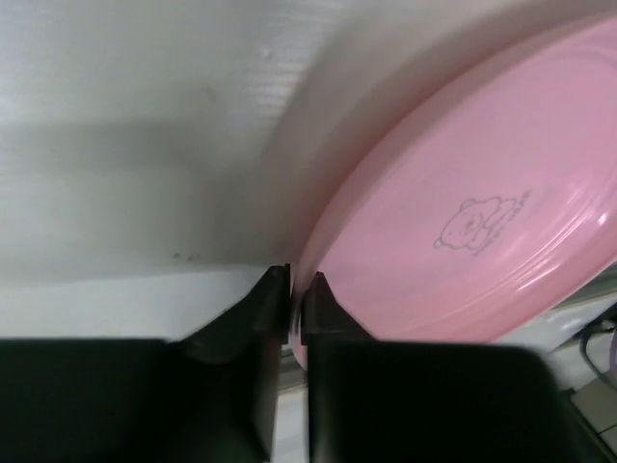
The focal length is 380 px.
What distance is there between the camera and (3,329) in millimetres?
123

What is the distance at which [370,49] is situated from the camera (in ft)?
0.328

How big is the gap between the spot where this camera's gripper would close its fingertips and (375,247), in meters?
0.038

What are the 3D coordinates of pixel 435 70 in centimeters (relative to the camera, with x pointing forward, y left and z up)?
(11.2, -3.8, 4.9)

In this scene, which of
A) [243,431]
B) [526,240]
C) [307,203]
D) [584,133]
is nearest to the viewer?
[243,431]

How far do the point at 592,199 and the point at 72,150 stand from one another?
0.230 m

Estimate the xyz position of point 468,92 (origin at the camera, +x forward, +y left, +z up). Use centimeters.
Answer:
(12.0, -5.1, 4.5)

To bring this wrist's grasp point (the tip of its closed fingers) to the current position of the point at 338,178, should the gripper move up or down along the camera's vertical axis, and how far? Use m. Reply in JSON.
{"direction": "up", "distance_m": 0.036}

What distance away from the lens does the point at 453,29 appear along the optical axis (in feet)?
0.344

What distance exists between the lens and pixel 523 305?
8.97 inches

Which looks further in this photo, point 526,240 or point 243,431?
point 526,240

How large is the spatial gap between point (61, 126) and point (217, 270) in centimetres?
7.0

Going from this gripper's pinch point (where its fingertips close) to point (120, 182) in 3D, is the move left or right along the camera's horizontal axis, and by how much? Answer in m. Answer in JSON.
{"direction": "left", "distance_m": 0.044}

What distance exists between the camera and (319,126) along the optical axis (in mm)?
111

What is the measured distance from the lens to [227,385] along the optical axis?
0.048 meters

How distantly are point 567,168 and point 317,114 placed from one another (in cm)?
13.3

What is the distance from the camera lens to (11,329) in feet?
0.407

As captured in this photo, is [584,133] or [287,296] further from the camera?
[584,133]

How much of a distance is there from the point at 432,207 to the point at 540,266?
10.8 cm

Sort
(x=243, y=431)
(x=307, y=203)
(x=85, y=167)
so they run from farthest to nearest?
1. (x=307, y=203)
2. (x=85, y=167)
3. (x=243, y=431)

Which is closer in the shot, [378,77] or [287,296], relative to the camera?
[378,77]

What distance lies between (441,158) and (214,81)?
3.34 inches

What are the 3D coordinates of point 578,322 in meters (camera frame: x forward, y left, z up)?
(0.369, -0.267, -0.086)

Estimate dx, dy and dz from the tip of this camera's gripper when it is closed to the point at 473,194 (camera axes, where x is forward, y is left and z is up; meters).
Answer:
(0.011, -0.076, 0.034)

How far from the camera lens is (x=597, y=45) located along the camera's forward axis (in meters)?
0.124

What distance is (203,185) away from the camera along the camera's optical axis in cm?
11.2

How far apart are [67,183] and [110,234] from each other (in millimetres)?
21
